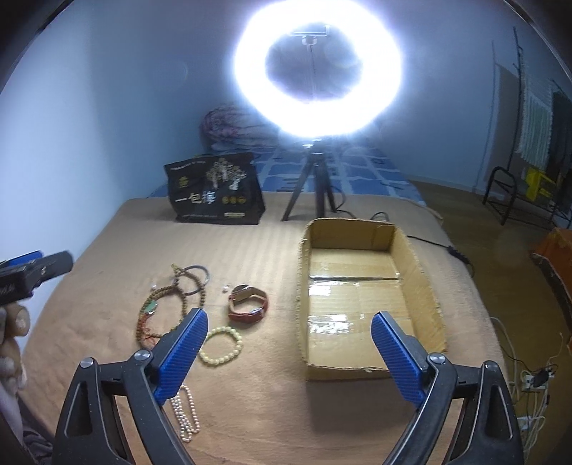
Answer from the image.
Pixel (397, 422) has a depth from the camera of 17.4cm.
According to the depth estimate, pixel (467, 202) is 131.1cm from the camera.
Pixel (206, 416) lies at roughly 19.2cm from the camera.
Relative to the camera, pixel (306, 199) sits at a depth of 57.9cm.
